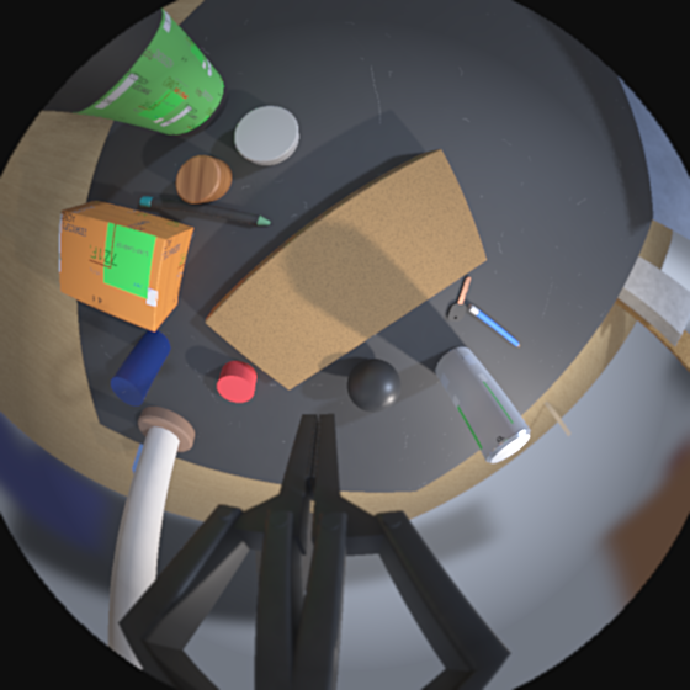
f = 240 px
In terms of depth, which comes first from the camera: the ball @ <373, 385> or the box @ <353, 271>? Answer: box
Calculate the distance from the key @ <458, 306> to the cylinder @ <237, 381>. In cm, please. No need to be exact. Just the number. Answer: 24
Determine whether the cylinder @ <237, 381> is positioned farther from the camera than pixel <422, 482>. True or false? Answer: False
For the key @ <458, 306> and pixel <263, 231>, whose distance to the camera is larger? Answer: key @ <458, 306>
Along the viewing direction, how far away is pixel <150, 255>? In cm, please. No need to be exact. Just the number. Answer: 11
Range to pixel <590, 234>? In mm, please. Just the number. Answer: 190
